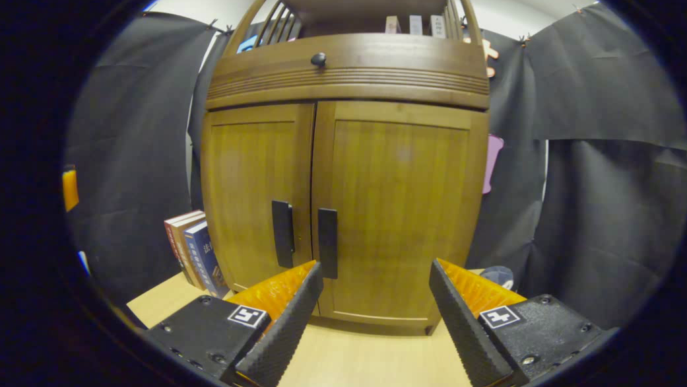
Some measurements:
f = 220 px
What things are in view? A wooden cabinet, some books, dark sheets hung around it, a pink item and a gripper's two fingers are in view.
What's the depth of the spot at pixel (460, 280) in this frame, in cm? 11.0 cm
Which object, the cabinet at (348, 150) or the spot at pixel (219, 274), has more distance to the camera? the spot at pixel (219, 274)
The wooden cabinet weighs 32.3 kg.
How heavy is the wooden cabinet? 32.3 kg
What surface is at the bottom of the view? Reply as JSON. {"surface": "pale, light wood-like surface"}
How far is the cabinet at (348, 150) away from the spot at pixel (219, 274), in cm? 58.5 cm
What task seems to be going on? Perhaps opening the cabinet doors
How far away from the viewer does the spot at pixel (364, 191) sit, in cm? 33.1 cm
